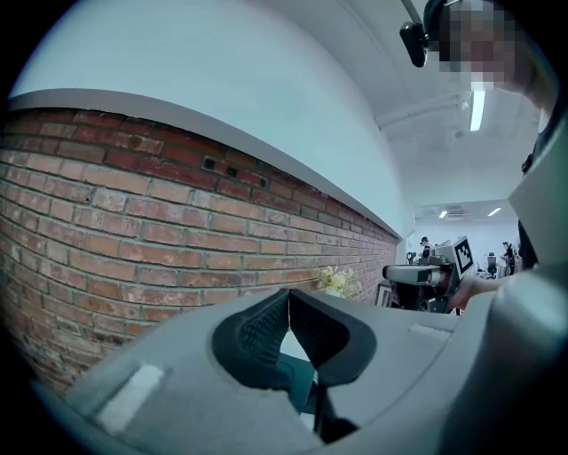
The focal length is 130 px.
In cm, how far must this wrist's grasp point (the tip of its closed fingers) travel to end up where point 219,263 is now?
35.3

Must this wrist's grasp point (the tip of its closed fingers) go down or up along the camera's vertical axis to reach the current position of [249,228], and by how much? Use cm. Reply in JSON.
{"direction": "up", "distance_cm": 4.1}

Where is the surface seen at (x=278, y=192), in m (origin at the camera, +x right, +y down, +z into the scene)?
(-0.030, -0.132, 0.528)

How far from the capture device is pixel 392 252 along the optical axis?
77.63 inches

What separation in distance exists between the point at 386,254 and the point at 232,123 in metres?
2.204

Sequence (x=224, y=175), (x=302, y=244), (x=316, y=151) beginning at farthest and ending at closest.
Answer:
(x=302, y=244)
(x=316, y=151)
(x=224, y=175)

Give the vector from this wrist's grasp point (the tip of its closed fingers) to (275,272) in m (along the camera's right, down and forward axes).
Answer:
(-0.048, 0.132, 0.398)

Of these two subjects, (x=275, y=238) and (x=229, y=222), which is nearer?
(x=229, y=222)

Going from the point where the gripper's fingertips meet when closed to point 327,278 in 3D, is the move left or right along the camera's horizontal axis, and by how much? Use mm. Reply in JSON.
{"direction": "right", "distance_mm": 175}

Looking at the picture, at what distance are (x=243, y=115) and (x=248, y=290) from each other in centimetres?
54.3

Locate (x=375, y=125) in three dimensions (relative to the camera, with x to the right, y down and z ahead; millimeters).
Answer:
(1074, -1189, 1198)

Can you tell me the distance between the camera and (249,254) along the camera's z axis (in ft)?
1.465

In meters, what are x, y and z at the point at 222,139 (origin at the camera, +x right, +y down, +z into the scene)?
(-0.183, -0.248, 0.326)

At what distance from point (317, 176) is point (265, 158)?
203 millimetres

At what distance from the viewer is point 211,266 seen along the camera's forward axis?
14.49 inches

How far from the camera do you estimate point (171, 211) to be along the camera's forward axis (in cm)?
30.5

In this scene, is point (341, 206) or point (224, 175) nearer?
point (224, 175)

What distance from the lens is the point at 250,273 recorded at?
1.461 ft

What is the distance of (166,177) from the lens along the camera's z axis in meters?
0.293

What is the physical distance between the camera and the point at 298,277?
0.581 meters

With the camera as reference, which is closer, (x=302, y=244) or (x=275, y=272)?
(x=275, y=272)

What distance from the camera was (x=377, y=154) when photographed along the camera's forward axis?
104.2 centimetres

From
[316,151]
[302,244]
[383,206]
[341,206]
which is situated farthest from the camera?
[383,206]

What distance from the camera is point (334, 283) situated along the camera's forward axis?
521 millimetres

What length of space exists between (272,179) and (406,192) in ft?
9.422

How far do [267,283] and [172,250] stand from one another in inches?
13.41

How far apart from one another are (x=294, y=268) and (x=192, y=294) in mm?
398
